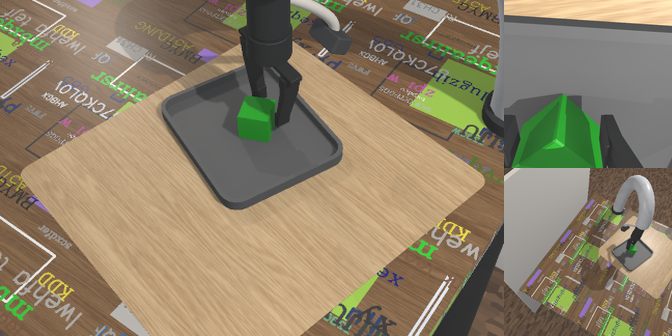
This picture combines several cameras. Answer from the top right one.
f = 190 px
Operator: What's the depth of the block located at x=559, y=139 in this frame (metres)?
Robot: Approximately 0.095 m
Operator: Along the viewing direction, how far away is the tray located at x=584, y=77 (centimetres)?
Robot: Approximately 12.2 cm
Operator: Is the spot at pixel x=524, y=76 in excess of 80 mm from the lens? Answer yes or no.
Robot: Yes
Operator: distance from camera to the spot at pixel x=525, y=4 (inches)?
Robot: Approximately 4.0 in
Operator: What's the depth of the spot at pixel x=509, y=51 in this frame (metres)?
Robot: Approximately 0.111 m
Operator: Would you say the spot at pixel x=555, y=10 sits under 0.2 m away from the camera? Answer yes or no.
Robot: Yes
